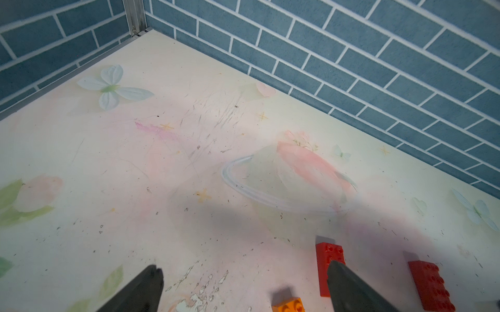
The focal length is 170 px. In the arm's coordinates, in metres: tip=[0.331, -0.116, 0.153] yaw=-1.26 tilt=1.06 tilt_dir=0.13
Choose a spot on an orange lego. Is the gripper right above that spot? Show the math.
Orange lego: at (289, 302)
Where the gripper would land: (208, 277)
Error right in the picture ≈ 0.094 m
Error up in the picture ≈ -0.024 m
Picture right, in the arm's axes = (cos(yaw), sin(yaw)) = (cos(-1.26), sin(-1.26)) = (0.306, -0.952)
Picture up, in the arm's axes = (-sin(yaw), cos(yaw)) = (0.952, 0.306)
Move = error right × picture right + error up × picture up = 0.094 × (0.306, -0.952) + (-0.024) × (0.952, 0.306) = (0.006, -0.097) m
New position = tip + move = (0.331, -0.116) + (0.006, -0.097) = (0.337, -0.213) m
Distance to move = √(0.006² + (-0.097)²) = 0.097 m
Lined up (within 0.02 m)? 0.097 ≥ 0.02, so no
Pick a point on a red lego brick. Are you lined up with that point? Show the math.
Red lego brick: at (429, 283)
Where the gripper would land: (208, 277)
Error right in the picture ≈ 0.330 m
Error up in the picture ≈ -0.005 m
Picture right, in the arm's axes = (cos(yaw), sin(yaw)) = (cos(-1.26), sin(-1.26)) = (0.306, -0.952)
Picture up, in the arm's axes = (-sin(yaw), cos(yaw)) = (0.952, 0.306)
Move = error right × picture right + error up × picture up = 0.330 × (0.306, -0.952) + (-0.005) × (0.952, 0.306) = (0.096, -0.316) m
New position = tip + move = (0.331, -0.116) + (0.096, -0.316) = (0.427, -0.432) m
Distance to move = √(0.096² + (-0.316)²) = 0.330 m
Lined up (within 0.02 m)? 0.330 ≥ 0.02, so no
